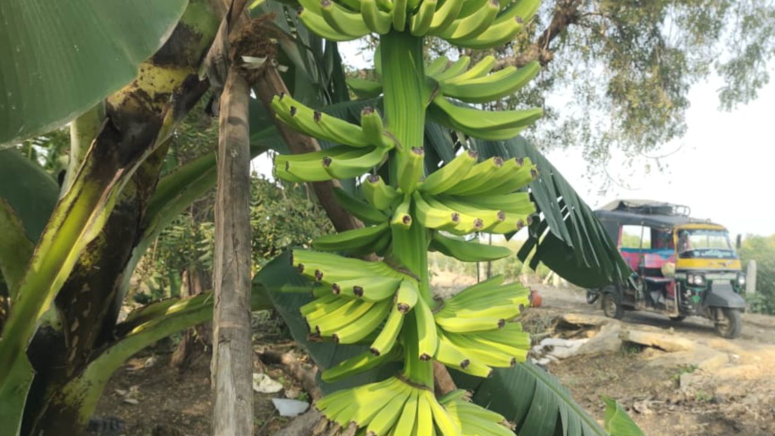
I'm curious how wide the banana fruit stem is.
about 2.4 inches
How far from the camera would you say the banana bunch at 406,413 is?
about 44.9 inches
What is the distance between the camera and the banana fruit stem?
about 46.8 inches
